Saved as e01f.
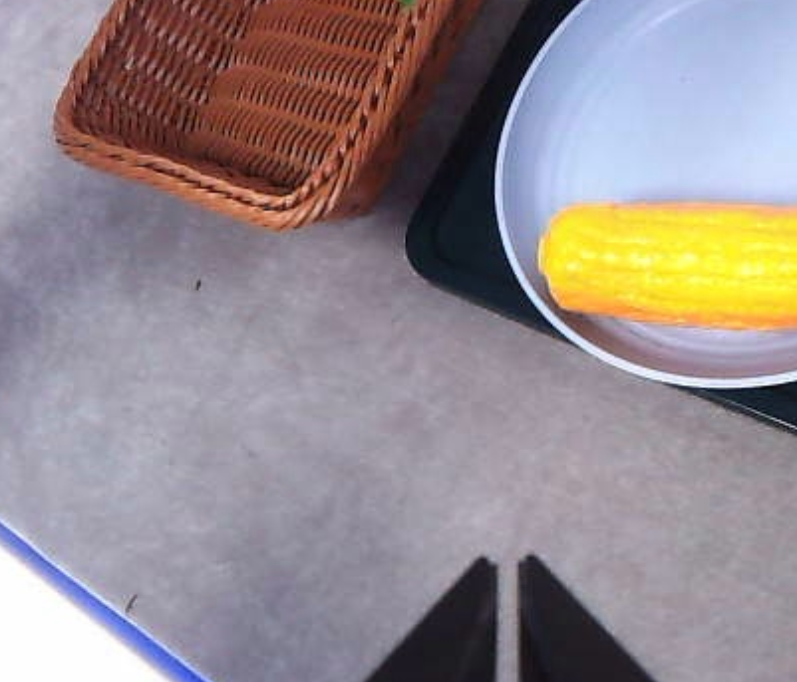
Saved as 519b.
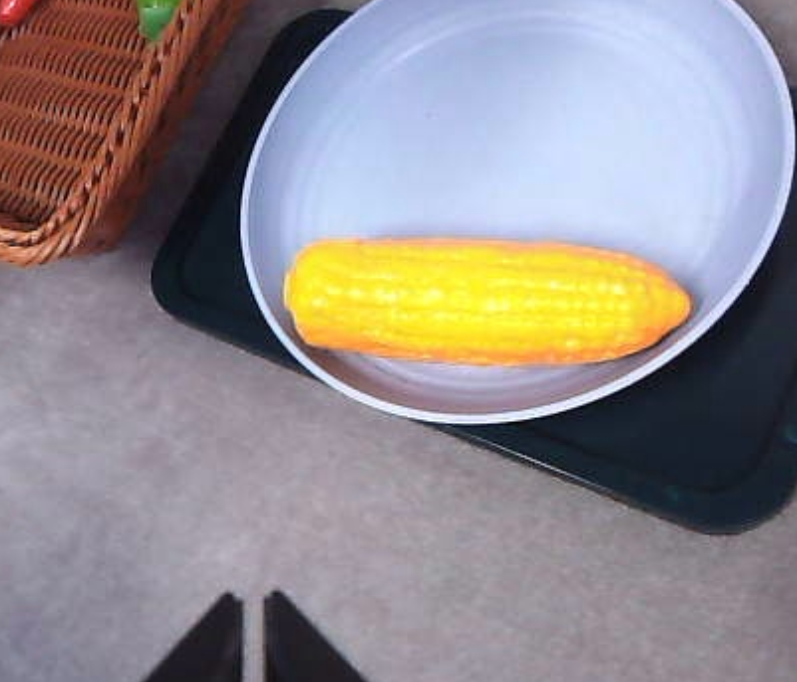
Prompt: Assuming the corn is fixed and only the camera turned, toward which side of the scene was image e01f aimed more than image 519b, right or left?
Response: Left

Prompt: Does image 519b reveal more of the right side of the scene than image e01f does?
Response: Yes

